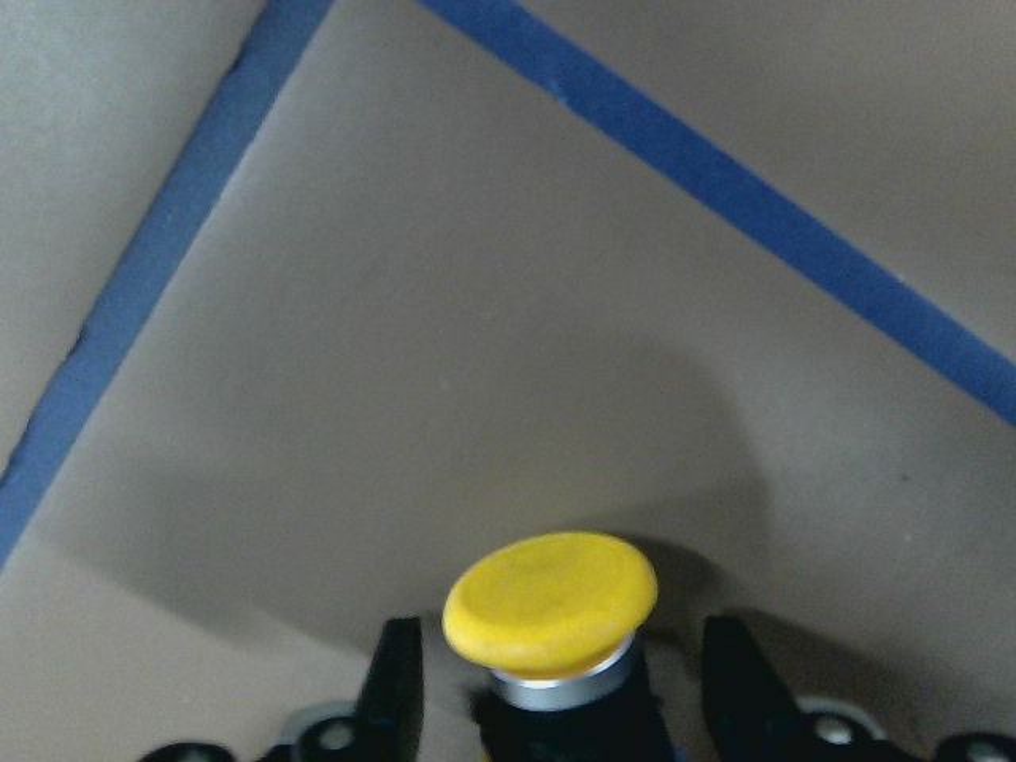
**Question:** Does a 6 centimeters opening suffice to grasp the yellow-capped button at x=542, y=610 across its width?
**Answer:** yep

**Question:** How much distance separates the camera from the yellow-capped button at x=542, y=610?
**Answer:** around 12.8 centimeters

